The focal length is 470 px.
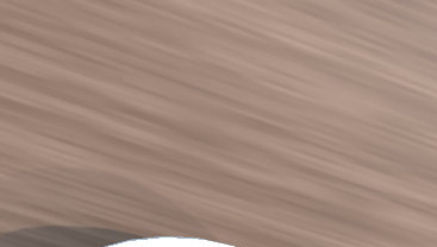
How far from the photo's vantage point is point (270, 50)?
0.462 feet

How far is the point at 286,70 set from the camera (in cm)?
14.3

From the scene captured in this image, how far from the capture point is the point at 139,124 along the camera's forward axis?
139 mm

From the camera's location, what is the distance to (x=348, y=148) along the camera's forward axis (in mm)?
151

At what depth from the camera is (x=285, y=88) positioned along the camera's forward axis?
5.67 inches

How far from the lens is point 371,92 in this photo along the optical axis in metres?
0.149

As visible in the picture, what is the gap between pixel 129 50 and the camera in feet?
0.440
